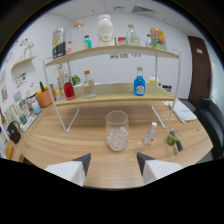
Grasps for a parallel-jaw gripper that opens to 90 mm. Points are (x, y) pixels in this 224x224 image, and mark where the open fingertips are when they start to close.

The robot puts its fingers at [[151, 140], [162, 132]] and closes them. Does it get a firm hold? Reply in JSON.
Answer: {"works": false, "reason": "misses"}

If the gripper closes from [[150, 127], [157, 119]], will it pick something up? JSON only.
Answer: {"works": false, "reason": "finger_hits_object"}

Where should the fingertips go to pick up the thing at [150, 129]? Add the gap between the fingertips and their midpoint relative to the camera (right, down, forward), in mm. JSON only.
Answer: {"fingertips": [[145, 131], [157, 128]], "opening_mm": 46, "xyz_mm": [134, 59, 272]}

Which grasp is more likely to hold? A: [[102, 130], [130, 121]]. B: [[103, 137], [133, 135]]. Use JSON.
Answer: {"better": "A", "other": "slips"}

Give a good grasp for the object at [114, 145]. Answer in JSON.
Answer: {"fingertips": [[103, 126], [131, 124]]}

